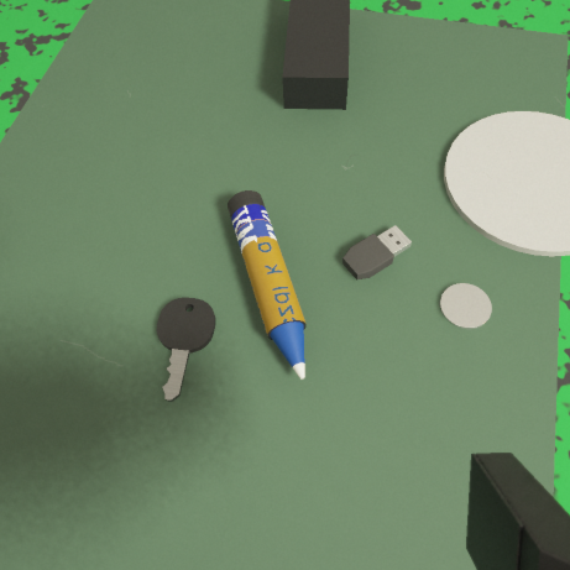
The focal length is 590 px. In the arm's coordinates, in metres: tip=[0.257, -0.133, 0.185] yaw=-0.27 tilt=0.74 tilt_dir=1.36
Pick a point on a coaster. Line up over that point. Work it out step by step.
Coaster: at (538, 183)
Going straight down, the gripper lands at: (261, 556)
Gap right in the image ≈ 0.139 m
Gap up in the image ≈ 0.165 m
Image right, in the arm's axes = (cos(yaw), sin(yaw)) = (cos(-0.27), sin(-0.27)) = (0.964, -0.267)
Image up, in the arm's axes = (-sin(yaw), cos(yaw)) = (0.267, 0.964)
Move = gap right × image right + gap up × image up = 0.139 × (0.964, -0.267) + 0.165 × (0.267, 0.964) = (0.178, 0.122) m
Goal = tip + move = (0.257, -0.133) + (0.178, 0.122) = (0.435, -0.011) m
Distance to move = √(0.178² + 0.122²) = 0.216 m
Lined up before the move (within 0.02 m)? 0.216 ≥ 0.02, so no
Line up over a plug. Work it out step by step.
Plug: at (375, 252)
Going straight down, the gripper lands at: (261, 556)
Gap right in the image ≈ 0.054 m
Gap up in the image ≈ 0.126 m
Image right, in the arm's axes = (cos(yaw), sin(yaw)) = (cos(-0.27), sin(-0.27)) = (0.964, -0.267)
Image up, in the arm's axes = (-sin(yaw), cos(yaw)) = (0.267, 0.964)
Move = gap right × image right + gap up × image up = 0.054 × (0.964, -0.267) + 0.126 × (0.267, 0.964) = (0.086, 0.107) m
Goal = tip + move = (0.257, -0.133) + (0.086, 0.107) = (0.343, -0.026) m
Distance to move = √(0.086² + 0.107²) = 0.137 m
Lined up before the move (within 0.02 m)? 0.137 ≥ 0.02, so no
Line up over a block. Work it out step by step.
Block: at (317, 46)
Going straight down, the gripper lands at: (261, 556)
Gap right in the image ≈ 0.034 m
Gap up in the image ≈ 0.252 m
Image right, in the arm's axes = (cos(yaw), sin(yaw)) = (cos(-0.27), sin(-0.27)) = (0.964, -0.267)
Image up, in the arm's axes = (-sin(yaw), cos(yaw)) = (0.267, 0.964)
Move = gap right × image right + gap up × image up = 0.034 × (0.964, -0.267) + 0.252 × (0.267, 0.964) = (0.100, 0.234) m
Goal = tip + move = (0.257, -0.133) + (0.100, 0.234) = (0.357, 0.101) m
Distance to move = √(0.100² + 0.234²) = 0.254 m
Lined up before the move (within 0.02 m)? 0.254 ≥ 0.02, so no
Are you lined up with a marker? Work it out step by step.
Marker: at (268, 277)
Going straight down, the gripper lands at: (261, 556)
Gap right in the image ≈ 0.005 m
Gap up in the image ≈ 0.109 m
Image right, in the arm's axes = (cos(yaw), sin(yaw)) = (cos(-0.27), sin(-0.27)) = (0.964, -0.267)
Image up, in the arm's axes = (-sin(yaw), cos(yaw)) = (0.267, 0.964)
Move = gap right × image right + gap up × image up = 0.005 × (0.964, -0.267) + 0.109 × (0.267, 0.964) = (0.034, 0.104) m
Goal = tip + move = (0.257, -0.133) + (0.034, 0.104) = (0.291, -0.029) m
Distance to move = √(0.034² + 0.104²) = 0.109 m
Lined up (within 0.02 m)? 0.109 ≥ 0.02, so no
